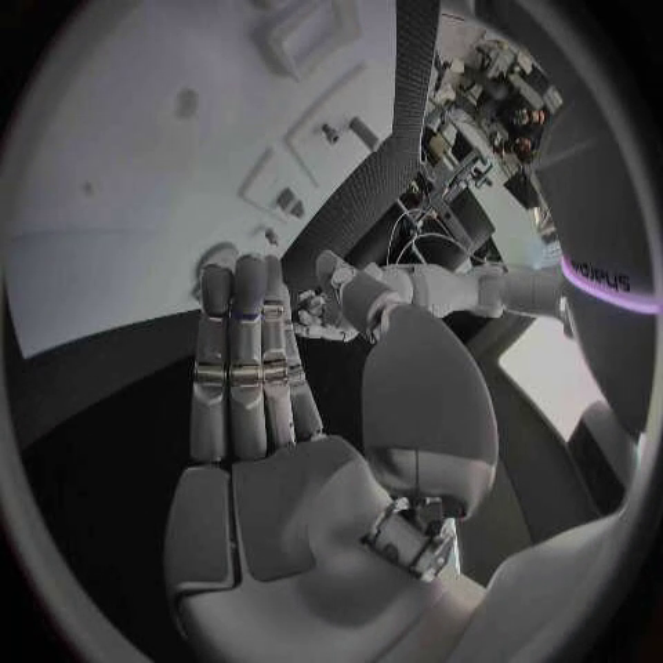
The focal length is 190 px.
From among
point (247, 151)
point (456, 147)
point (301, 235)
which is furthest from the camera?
point (456, 147)

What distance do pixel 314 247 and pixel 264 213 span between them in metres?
0.22

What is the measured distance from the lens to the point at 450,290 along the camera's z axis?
15.89 inches

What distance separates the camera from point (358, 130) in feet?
0.62

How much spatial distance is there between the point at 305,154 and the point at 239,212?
0.322 feet

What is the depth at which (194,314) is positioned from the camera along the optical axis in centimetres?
26.0

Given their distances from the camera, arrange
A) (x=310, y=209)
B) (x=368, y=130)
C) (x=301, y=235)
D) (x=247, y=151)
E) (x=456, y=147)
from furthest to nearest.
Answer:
(x=456, y=147) > (x=301, y=235) > (x=310, y=209) > (x=368, y=130) > (x=247, y=151)

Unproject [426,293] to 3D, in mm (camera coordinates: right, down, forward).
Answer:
(240, -71, 408)

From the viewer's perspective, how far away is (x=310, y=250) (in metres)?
0.43

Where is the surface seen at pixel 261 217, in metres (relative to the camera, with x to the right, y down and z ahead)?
(-0.087, -0.122, 0.226)

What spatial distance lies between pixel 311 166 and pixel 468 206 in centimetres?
127.7

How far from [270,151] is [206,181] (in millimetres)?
69

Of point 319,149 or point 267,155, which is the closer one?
point 267,155

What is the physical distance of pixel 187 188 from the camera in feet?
0.39

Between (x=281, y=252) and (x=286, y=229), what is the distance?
45 mm

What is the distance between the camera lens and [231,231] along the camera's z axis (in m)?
0.20

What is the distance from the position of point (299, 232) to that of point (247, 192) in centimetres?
15.7

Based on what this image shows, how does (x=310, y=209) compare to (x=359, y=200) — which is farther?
(x=359, y=200)

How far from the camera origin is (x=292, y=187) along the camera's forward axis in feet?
0.72

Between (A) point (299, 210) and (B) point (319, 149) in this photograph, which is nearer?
(B) point (319, 149)

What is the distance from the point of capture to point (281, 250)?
0.33 m

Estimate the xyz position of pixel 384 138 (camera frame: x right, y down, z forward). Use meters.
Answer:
(0.105, -0.277, 0.258)

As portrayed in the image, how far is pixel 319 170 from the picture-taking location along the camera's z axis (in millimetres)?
229
